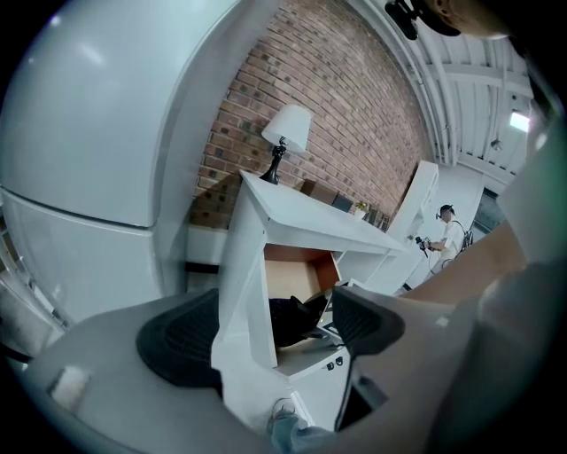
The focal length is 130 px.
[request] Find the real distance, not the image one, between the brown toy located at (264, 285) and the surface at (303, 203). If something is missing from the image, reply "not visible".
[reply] not visible
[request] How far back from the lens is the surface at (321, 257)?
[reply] 50.6 cm
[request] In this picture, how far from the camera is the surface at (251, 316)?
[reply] 30.2 cm
